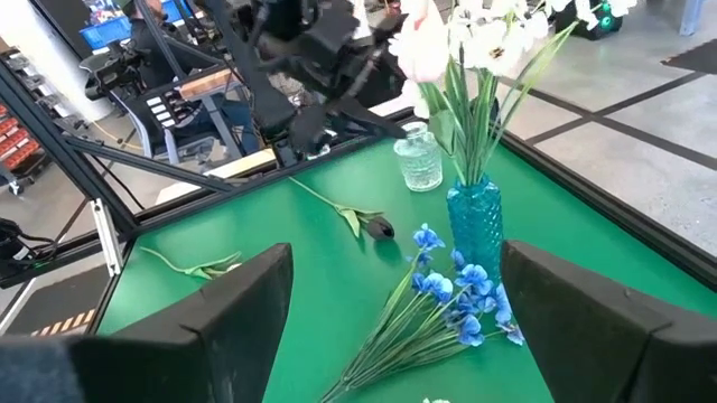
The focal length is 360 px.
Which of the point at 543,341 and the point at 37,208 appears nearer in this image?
the point at 543,341

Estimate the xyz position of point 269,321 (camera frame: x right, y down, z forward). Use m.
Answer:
(-0.021, 0.029, 0.085)

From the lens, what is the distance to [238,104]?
214.5 centimetres

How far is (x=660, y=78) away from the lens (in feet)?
7.498

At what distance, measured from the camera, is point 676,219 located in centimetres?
144.4

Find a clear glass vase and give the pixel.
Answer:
(420, 159)

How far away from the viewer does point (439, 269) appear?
465mm

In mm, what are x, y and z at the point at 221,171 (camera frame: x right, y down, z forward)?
(-333, -65, 878)

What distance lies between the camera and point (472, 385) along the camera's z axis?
1.118 ft

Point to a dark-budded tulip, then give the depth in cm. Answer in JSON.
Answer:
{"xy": [379, 228], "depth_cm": 52.2}

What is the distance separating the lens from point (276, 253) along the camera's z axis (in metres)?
0.094

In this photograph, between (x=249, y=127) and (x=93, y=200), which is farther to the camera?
(x=249, y=127)

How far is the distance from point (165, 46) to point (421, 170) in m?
2.015

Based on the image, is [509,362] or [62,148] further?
[62,148]

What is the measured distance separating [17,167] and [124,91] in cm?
355.8

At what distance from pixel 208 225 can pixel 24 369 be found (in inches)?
28.90

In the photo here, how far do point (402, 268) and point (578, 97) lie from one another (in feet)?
8.132

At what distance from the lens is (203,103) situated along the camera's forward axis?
6.625 feet

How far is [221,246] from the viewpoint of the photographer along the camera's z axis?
64.5cm
